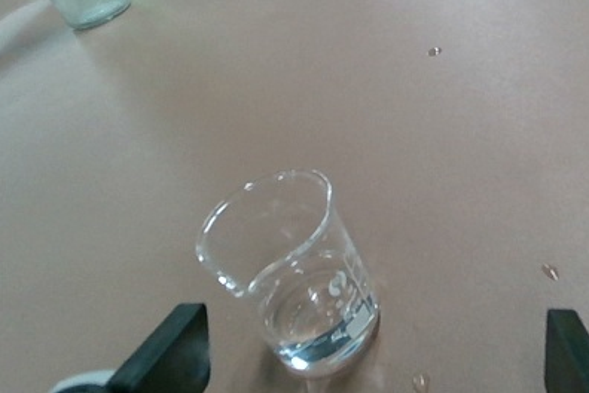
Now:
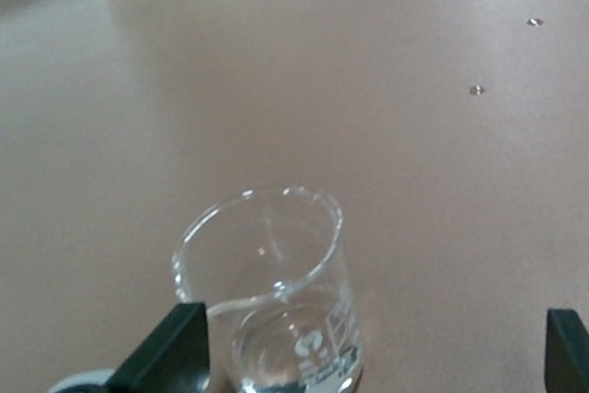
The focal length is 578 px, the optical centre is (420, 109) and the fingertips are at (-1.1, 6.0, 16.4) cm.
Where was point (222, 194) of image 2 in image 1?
[226, 190]
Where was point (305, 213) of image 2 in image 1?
[299, 185]
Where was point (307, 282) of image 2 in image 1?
[310, 246]
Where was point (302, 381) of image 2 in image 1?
[331, 334]
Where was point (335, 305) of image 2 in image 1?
[346, 264]
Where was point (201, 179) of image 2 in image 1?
[205, 181]
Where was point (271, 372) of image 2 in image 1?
[302, 332]
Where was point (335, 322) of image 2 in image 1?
[349, 278]
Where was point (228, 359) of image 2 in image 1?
[262, 331]
